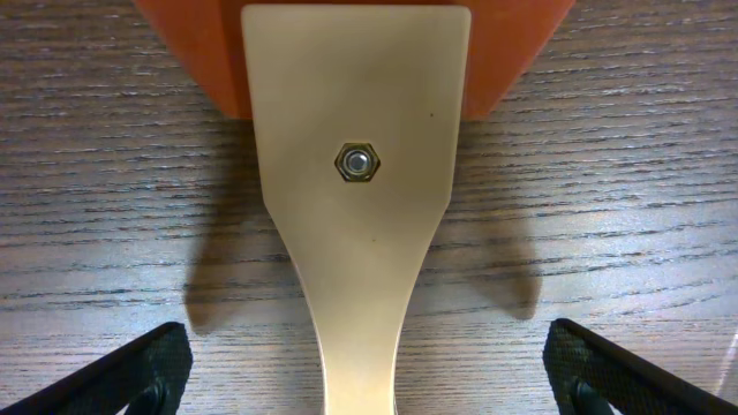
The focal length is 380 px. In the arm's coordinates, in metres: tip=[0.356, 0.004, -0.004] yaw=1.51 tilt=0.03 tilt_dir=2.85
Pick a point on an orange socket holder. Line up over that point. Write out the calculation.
Orange socket holder: at (513, 23)
Going straight down, the gripper lands at: (366, 340)
Offset right in the image ≈ 0.023 m
Offset up in the image ≈ 0.073 m
Image right, in the arm's axes = (cos(yaw), sin(yaw)) = (cos(1.51), sin(1.51)) = (0.061, 0.998)
Image up, in the arm's axes = (-sin(yaw), cos(yaw)) = (-0.998, 0.061)
Move = offset right × image right + offset up × image up = 0.023 × (0.061, 0.998) + 0.073 × (-0.998, 0.061) = (-0.071, 0.027) m
Target = tip + move = (0.356, 0.004) + (-0.071, 0.027) = (0.285, 0.031) m
Length of the move = √((-0.071)² + 0.027²) = 0.076 m
Already lined up (within 0.02 m)? 0.076 ≥ 0.02, so no
